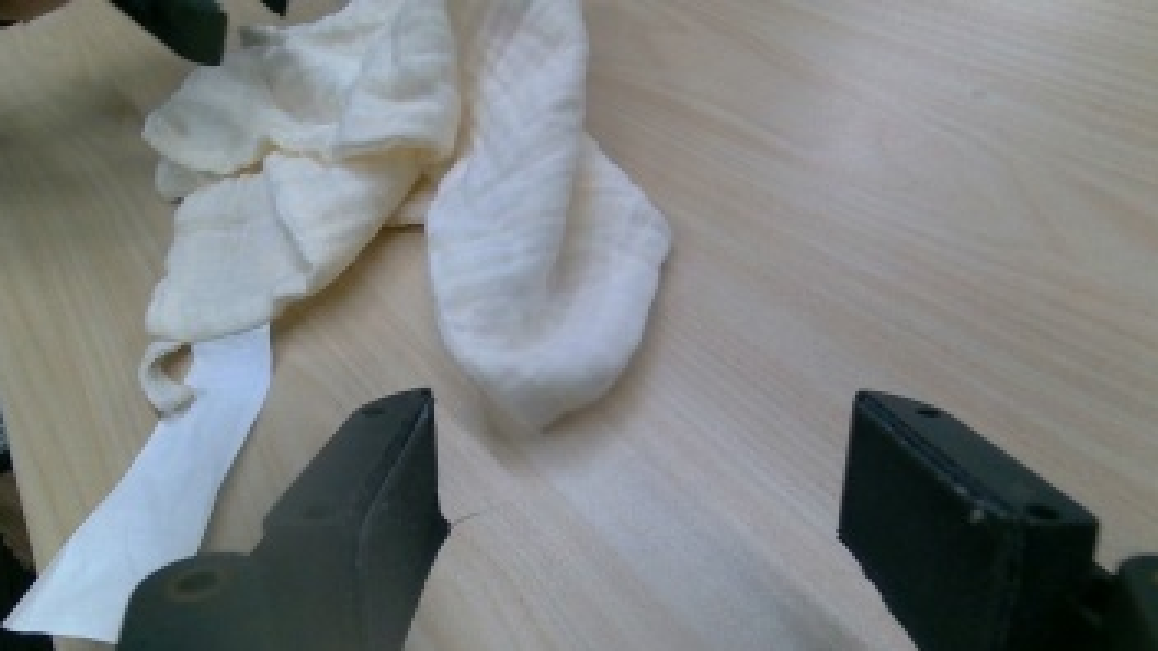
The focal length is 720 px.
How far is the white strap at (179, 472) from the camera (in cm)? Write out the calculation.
Physical size ≈ 8.5 cm
Edge pixels: (66, 636), (269, 345)
Size in the image = sqrt((269 - 66)^2 + (636 - 345)^2) = 355 px
Distance = focal length * physical size / size in the image = 720 * 8.5 / 355 = 17.2 cm
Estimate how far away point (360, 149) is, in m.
0.216
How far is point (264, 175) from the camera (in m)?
0.243
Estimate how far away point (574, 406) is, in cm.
17.0
